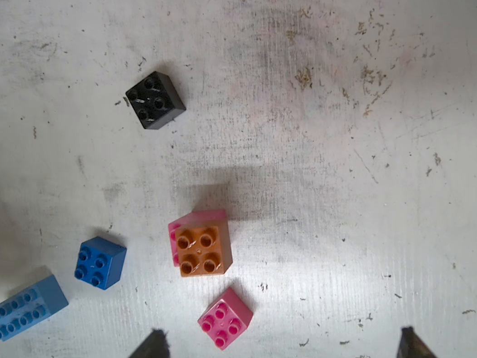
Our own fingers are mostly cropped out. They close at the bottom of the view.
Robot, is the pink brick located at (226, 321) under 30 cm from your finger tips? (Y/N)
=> Y
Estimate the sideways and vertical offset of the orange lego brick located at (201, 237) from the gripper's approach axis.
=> left: 5.6 cm, down: 3.6 cm
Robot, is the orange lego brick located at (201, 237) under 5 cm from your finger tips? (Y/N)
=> N
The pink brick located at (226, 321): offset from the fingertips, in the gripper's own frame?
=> left: 4.9 cm, down: 12.4 cm, forward: 11.3 cm
